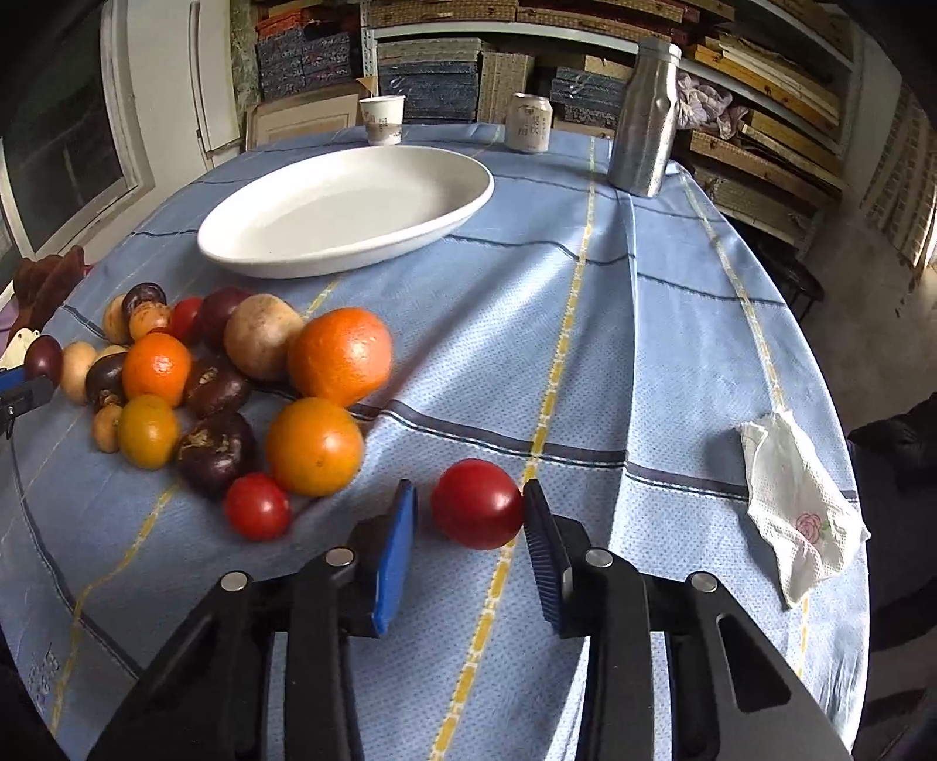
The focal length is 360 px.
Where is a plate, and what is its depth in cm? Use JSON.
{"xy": [352, 263], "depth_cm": 19.6}
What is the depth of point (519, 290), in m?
0.206
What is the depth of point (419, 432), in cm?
15.3
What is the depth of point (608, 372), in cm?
16.9
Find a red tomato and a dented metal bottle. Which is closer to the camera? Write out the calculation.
Red tomato: at (478, 504), depth ≈ 10.7 cm
Dented metal bottle: at (643, 117), depth ≈ 27.6 cm
Comparison: 10.7 < 27.6
Closer: red tomato
